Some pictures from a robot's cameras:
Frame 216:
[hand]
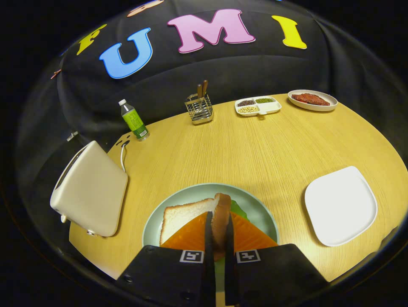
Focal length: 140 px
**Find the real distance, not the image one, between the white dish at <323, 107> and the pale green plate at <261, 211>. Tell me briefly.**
Roughly 0.408 m in a straight line.

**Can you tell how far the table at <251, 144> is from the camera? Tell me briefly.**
Roughly 0.314 m from the viewpoint.

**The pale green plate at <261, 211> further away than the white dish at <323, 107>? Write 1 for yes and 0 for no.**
0

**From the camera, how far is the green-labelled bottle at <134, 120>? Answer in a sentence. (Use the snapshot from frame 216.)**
The green-labelled bottle at <134, 120> sits about 0.504 m away.

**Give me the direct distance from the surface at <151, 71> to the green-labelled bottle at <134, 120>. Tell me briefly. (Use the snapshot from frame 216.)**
Approximately 0.291 m.

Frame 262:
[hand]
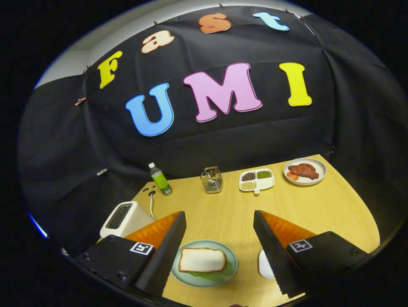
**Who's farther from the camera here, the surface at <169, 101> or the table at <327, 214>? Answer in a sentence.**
That's the surface at <169, 101>.

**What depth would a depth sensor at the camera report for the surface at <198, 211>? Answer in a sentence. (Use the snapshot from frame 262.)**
It's roughly 0.524 m from the lens.

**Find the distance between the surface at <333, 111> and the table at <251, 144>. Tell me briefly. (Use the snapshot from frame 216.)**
Somewhere around 0.348 m.

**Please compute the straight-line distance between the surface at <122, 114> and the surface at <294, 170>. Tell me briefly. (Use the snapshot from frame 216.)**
Estimated: 0.601 m.

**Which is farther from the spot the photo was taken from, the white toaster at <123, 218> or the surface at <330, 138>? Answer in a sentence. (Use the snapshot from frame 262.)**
The surface at <330, 138> sits farther back.

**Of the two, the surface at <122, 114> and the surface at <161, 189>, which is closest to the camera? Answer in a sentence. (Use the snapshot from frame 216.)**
The surface at <161, 189> is closest.

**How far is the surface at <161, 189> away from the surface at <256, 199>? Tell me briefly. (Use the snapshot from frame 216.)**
About 0.205 m.

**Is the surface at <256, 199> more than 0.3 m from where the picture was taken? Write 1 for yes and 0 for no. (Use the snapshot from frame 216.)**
0

